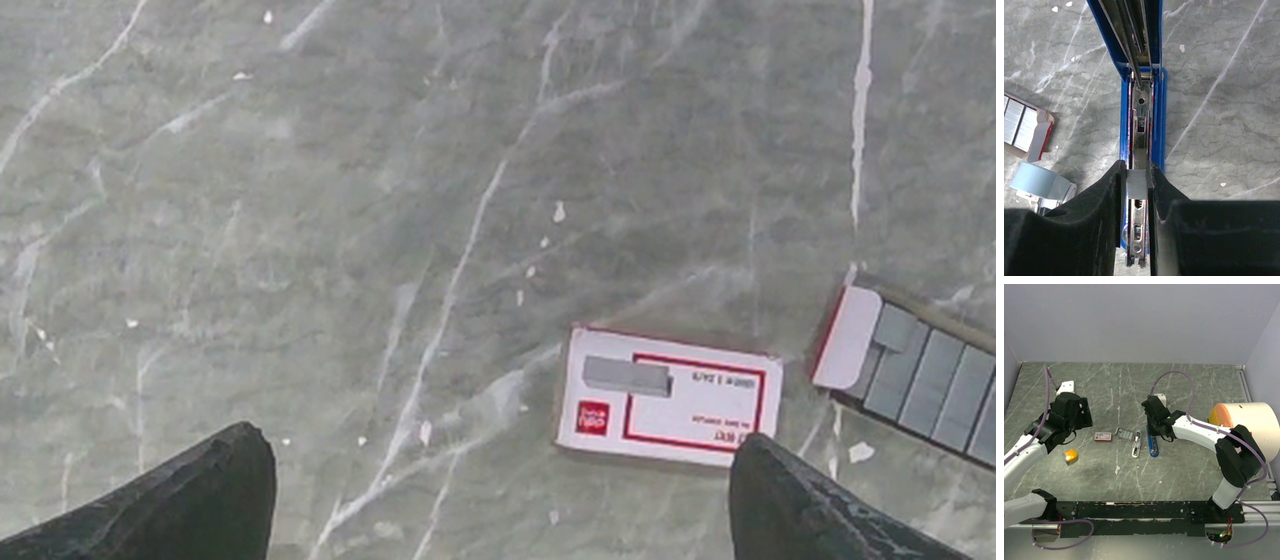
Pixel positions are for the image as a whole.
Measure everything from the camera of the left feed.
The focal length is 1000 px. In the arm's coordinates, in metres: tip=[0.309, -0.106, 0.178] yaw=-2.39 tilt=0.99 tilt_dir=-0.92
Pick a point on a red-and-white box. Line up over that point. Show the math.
Red-and-white box: pixel (670, 396)
Where the gripper would land: (440, 432)
Offset right in the image: about 0.070 m
Offset up in the image: about 0.012 m
Image right, in the arm's axes = (cos(yaw), sin(yaw)) = (cos(-2.39), sin(-2.39)) = (-0.731, -0.683)
Image up, in the arm's axes = (-sin(yaw), cos(yaw)) = (0.683, -0.731)
Move = offset right * image right + offset up * image up = 0.070 * (-0.731, -0.683) + 0.012 * (0.683, -0.731) = (-0.043, -0.057) m
New position = tip + move = (0.309, -0.106) + (-0.043, -0.057) = (0.266, -0.163) m
Distance to move = sqrt((-0.043)^2 + (-0.057)^2) = 0.071 m
Lined up to begin with (within 0.02 m)? 0.071 >= 0.02, so no
